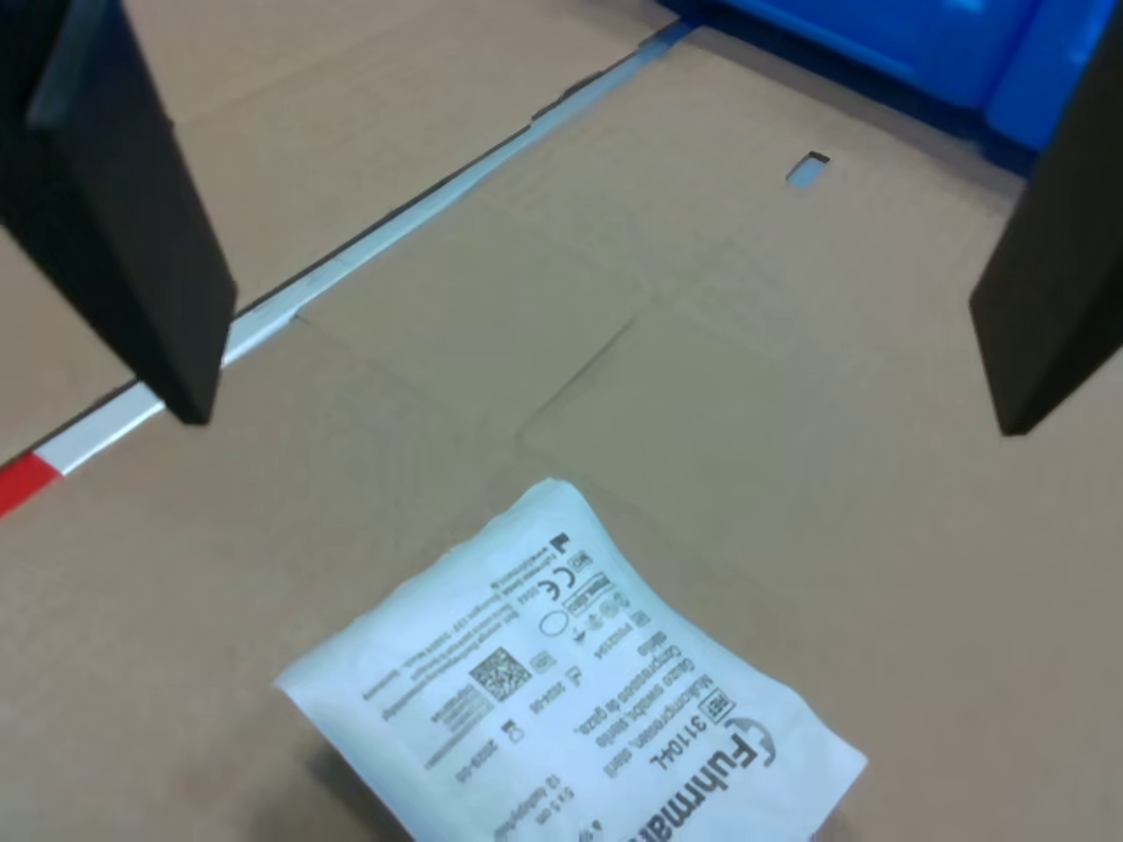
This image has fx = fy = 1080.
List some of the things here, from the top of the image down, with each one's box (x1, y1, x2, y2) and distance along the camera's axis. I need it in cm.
- blue plastic bin: [986, 0, 1114, 149]; 40.0 cm
- white gauze packet: [277, 481, 865, 842]; 19.6 cm

